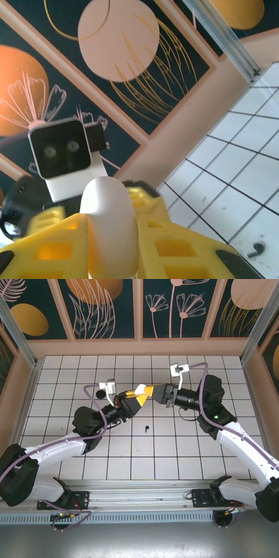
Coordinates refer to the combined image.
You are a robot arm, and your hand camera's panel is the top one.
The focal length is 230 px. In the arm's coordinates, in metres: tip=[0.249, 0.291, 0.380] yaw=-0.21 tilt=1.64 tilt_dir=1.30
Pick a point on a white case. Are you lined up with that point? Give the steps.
White case: pixel (109, 224)
Where the gripper would land if it went straight down: (113, 226)
Error right in the image: about 0.004 m
Error up in the image: about -0.007 m
Image right, in the arm's axes = (cos(yaw), sin(yaw)) = (cos(-0.21), sin(-0.21)) = (0.978, -0.208)
Image up, in the arm's axes = (-sin(yaw), cos(yaw)) = (0.208, 0.978)
Move = error right * image right + error up * image up = 0.004 * (0.978, -0.208) + (-0.007) * (0.208, 0.978) = (0.002, -0.008) m
Goal = tip + move = (0.249, 0.291) + (0.002, -0.008) = (0.251, 0.283) m
Distance to move = sqrt(0.002^2 + (-0.008)^2) = 0.008 m
Lined up (within 0.02 m)? 0.008 < 0.02, so yes
